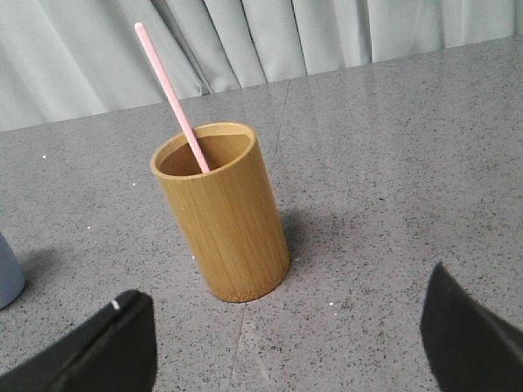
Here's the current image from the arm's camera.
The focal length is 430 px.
> Determine, in the wrist camera frame, whether the TCP must shift up or down to point straight at the pale pink chopstick seen at column 141, row 31.
Go up to aim at the pale pink chopstick seen at column 141, row 31.
> How far in front of the end effector tip, along its axis, is the bamboo cup seen at column 224, row 206?
Approximately 18.9 centimeters.
> Does the direction the gripper faces take it within 3 centimeters of the bamboo cup seen at column 224, row 206?
no
> For alignment with the pale pink chopstick seen at column 141, row 31, what lateral step should the arm take?
Roughly 10.6 centimeters left.
> Report the distance the pale pink chopstick seen at column 141, row 31 lies ahead of the fingertips along the gripper's heading.
24.7 centimeters in the pointing direction.
